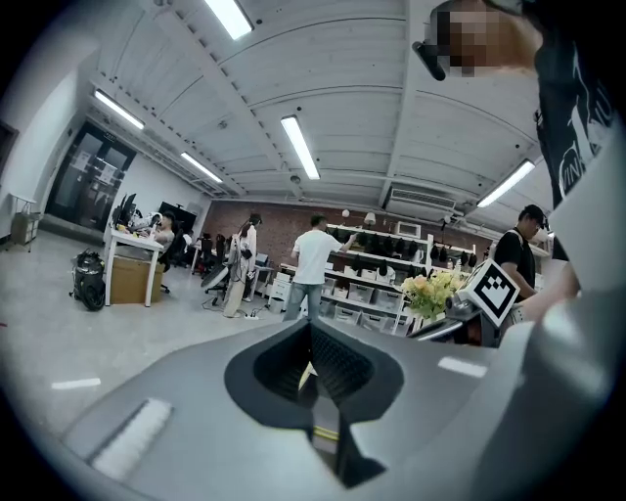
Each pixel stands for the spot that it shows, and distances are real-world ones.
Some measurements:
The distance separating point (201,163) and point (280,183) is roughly 208 cm.
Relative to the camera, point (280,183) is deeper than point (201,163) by 112 cm.
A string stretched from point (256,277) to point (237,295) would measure 115 cm.
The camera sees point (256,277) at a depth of 311 cm.
